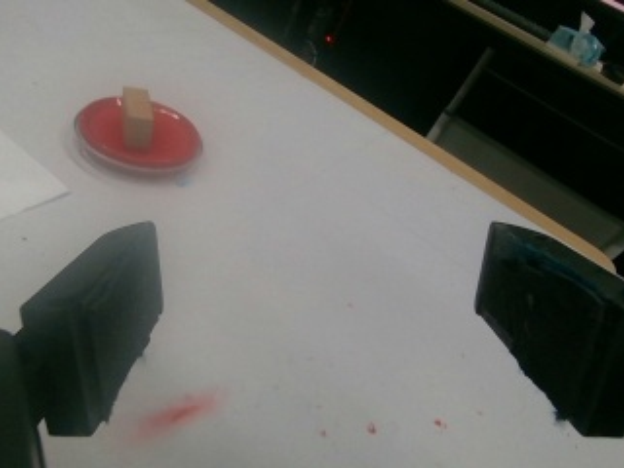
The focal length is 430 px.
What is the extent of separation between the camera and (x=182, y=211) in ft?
0.817

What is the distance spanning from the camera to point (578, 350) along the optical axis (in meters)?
0.072

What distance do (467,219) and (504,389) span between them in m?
0.175

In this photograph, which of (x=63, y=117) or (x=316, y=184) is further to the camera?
(x=316, y=184)

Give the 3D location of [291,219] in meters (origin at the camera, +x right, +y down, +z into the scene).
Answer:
(-0.014, -0.010, 0.286)

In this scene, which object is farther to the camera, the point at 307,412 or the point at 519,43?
the point at 519,43

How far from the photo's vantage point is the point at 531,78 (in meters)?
1.549

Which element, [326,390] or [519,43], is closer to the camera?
[326,390]

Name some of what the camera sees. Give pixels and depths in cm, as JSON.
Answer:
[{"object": "stamp", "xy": [137, 116], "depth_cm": 23.7}, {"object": "red dish", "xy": [178, 137], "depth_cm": 27.8}]

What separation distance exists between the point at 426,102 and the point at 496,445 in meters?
1.700

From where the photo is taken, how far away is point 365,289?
0.265 metres

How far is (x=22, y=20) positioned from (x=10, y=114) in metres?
0.145

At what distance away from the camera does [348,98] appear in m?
0.548

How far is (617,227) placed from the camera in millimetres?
1586

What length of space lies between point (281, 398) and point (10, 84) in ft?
0.889

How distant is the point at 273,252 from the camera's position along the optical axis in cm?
25.6

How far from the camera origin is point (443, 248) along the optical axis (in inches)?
13.24

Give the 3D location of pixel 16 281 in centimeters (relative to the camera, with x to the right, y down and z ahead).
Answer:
(-12.9, 2.1, 17.6)
